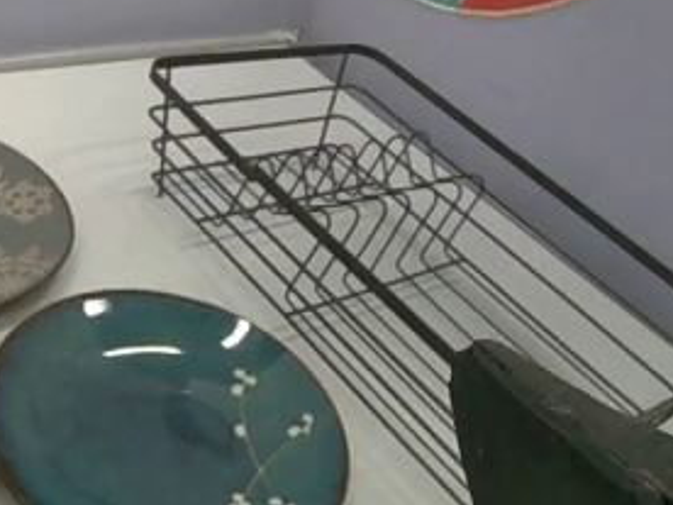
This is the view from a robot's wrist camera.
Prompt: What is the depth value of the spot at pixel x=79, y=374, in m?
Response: Approx. 0.553 m

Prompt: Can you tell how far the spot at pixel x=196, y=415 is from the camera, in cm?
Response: Approx. 57.2 cm

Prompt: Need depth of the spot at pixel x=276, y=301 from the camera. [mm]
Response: Approx. 702 mm

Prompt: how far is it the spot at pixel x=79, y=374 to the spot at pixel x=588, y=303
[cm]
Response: Approx. 48.7 cm

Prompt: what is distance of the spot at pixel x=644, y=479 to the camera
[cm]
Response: Approx. 9.2 cm

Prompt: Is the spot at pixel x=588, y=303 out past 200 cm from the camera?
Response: No

